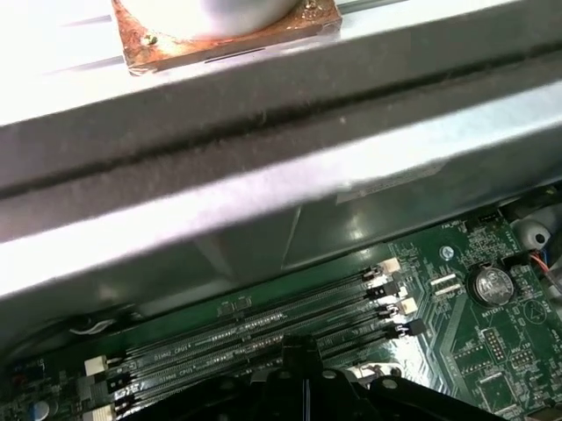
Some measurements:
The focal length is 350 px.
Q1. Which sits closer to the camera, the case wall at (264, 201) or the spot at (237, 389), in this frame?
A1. The case wall at (264, 201) sits closer.

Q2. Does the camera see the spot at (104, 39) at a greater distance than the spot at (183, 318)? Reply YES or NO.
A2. YES.

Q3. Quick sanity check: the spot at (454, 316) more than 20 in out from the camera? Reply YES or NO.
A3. NO.

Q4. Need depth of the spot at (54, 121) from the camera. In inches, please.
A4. 1.5 in.

